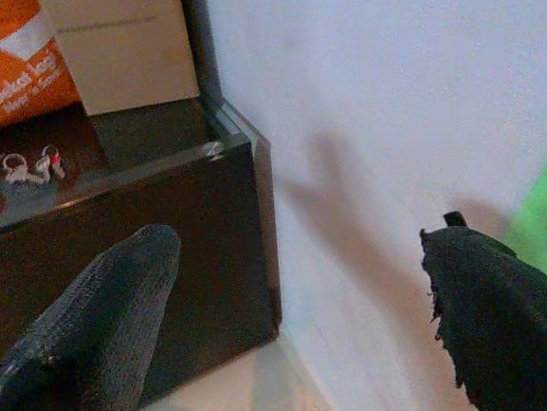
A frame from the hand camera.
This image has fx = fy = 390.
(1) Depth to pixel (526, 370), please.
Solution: About 0.066 metres.
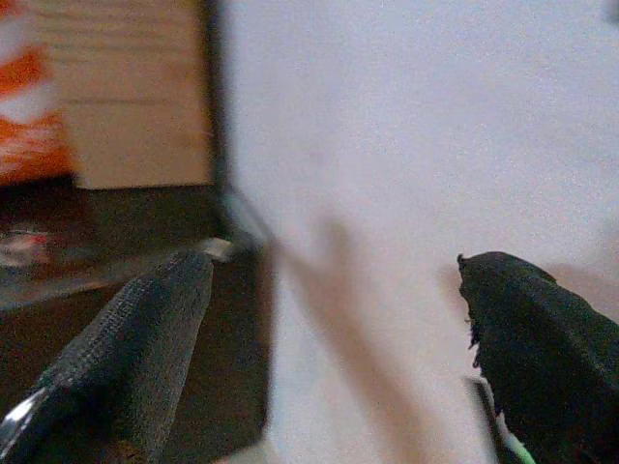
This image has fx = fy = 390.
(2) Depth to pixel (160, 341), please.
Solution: About 0.068 metres.
